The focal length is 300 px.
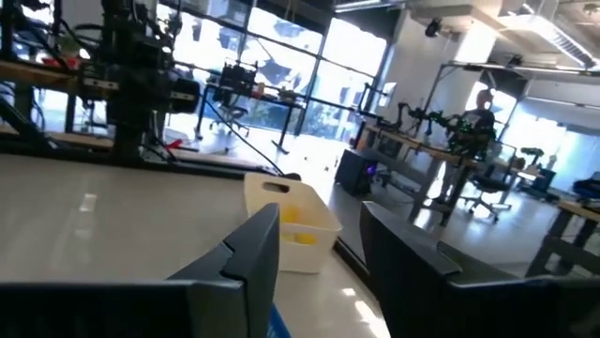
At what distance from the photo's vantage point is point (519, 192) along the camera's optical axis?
14.580 feet

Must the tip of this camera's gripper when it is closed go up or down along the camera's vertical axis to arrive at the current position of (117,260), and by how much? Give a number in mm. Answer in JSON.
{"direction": "down", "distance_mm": 113}

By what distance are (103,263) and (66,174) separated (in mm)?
352

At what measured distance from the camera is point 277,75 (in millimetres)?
4409

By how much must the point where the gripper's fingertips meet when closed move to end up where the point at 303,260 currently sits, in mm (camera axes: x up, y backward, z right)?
(-117, -330, -4)

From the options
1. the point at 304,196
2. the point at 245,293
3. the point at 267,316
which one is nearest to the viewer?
the point at 245,293

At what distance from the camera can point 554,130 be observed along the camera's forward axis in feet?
14.19

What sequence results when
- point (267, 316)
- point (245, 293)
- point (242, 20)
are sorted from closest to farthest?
point (245, 293)
point (267, 316)
point (242, 20)

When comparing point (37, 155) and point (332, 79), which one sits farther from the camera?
point (332, 79)

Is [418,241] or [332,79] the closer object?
[418,241]

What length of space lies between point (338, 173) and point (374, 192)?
1.695 feet

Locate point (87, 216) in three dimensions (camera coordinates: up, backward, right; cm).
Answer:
(-8.5, -51.5, -36.0)

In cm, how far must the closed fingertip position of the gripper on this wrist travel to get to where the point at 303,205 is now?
51.9

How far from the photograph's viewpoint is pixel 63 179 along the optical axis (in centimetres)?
61.9

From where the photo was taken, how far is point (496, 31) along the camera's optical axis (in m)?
4.31

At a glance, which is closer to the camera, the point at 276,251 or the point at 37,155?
the point at 276,251

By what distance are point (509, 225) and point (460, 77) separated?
2.08 m

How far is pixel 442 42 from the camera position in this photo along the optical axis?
4460mm

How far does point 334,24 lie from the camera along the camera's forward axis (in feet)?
15.17

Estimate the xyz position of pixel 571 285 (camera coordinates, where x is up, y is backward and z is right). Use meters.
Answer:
(-0.014, -0.035, 0.032)

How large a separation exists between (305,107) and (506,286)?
4.65m

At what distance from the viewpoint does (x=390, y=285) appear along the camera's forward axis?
8.1cm

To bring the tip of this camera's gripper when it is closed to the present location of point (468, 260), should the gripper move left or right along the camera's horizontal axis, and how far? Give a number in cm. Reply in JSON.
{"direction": "right", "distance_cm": 2.6}

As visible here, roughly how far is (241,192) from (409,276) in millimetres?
773

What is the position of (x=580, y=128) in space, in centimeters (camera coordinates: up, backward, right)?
(52.7, -416.5, 390.4)

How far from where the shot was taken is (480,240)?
3.19 metres

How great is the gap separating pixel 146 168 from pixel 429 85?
4546mm
